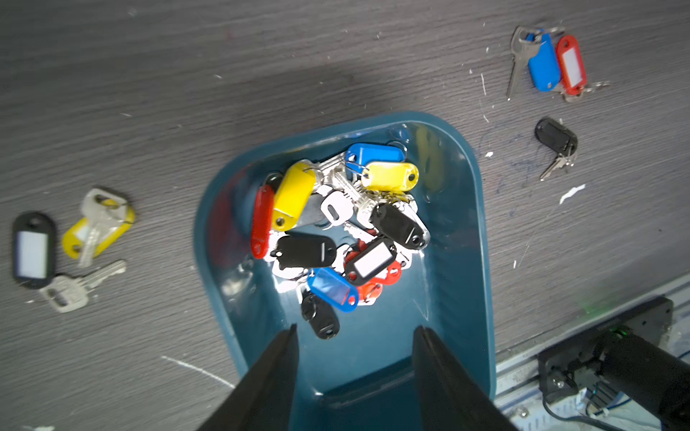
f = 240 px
Prompt: Looking from the camera, should the label 'the yellow-tagged key near (384, 175) is on the right of the red tag near (569, 48)' be rejected?
Response: yes

Prompt: Does moving the red tag near (569, 48) rightward, as the camera sees it, eat into the gap between it and the yellow-tagged key near (384, 175)?
Response: no

